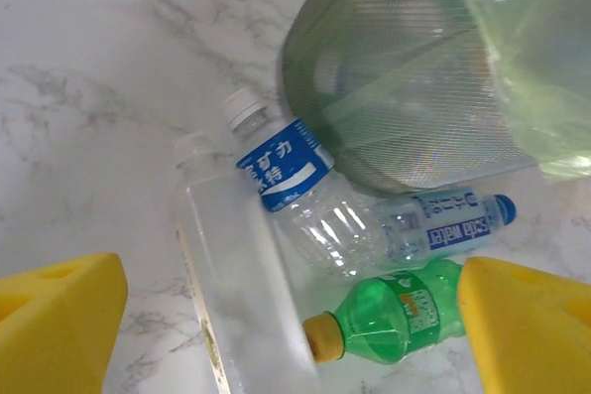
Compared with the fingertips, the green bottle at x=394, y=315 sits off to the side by 7.2 cm right.
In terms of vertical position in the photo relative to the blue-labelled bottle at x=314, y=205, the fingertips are further down.
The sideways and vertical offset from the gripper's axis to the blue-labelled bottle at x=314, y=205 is 1.5 cm right and 9.5 cm down.
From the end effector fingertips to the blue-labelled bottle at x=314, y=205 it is 18.1 cm.
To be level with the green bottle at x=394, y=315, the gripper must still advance 11.4 cm.
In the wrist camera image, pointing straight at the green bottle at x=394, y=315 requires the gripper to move down.
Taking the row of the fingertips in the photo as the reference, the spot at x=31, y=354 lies below it.
